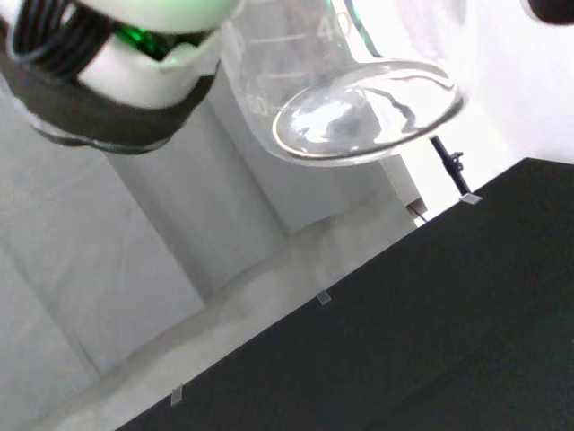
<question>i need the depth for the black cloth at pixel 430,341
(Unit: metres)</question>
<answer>Depth: 0.621 metres.</answer>
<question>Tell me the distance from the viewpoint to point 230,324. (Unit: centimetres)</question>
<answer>That's 118.3 centimetres.</answer>
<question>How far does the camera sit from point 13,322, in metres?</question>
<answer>Roughly 1.050 metres from the viewpoint.</answer>
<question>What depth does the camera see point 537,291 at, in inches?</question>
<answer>I'd estimate 23.7 inches.</answer>
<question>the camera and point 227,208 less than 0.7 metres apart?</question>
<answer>No.</answer>
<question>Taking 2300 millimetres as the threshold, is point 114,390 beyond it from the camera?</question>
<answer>No.</answer>
